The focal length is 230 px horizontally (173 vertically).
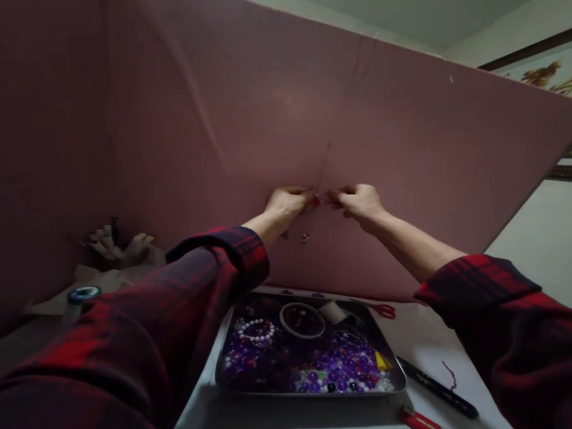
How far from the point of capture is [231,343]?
13.24 inches

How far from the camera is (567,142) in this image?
38.5 centimetres

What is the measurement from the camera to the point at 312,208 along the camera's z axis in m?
0.43

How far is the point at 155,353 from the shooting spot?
5.42 inches

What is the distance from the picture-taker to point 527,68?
1.31 meters

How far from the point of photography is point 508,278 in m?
0.18

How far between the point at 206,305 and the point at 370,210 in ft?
0.79

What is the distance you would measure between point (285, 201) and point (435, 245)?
202 millimetres

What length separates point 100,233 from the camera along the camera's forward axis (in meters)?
0.44

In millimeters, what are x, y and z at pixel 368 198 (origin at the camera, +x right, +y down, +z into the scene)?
(120, -30, 322)

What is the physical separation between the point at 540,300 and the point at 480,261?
0.181 feet

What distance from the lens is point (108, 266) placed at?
45.9 cm

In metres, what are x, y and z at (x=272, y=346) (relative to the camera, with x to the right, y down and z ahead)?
(-0.019, 0.267, 0.334)

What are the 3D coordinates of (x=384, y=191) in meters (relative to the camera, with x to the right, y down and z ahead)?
(0.184, -0.056, 0.413)

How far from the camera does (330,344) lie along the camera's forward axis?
14.08 inches

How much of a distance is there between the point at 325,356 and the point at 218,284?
0.933 feet

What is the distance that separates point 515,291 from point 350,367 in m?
0.29

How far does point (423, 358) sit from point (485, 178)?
0.45 metres
